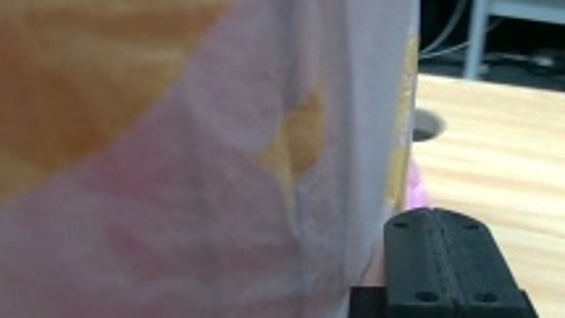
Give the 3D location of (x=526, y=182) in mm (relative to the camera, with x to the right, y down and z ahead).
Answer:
(149, 14, 331)

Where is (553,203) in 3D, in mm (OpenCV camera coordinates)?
(158, 25, 312)

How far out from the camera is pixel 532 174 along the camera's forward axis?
1.106 ft

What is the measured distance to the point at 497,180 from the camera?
335 millimetres

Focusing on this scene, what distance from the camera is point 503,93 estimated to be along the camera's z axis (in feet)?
1.415

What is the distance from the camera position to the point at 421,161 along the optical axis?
14.17 inches

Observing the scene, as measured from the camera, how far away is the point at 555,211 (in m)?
0.306

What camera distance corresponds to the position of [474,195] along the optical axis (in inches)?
12.79

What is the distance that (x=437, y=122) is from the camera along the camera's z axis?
1.309 ft

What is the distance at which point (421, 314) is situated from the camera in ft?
0.247

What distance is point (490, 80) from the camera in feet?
5.844

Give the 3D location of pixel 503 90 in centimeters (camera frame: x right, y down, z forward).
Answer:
(17.3, -5.4, 43.4)
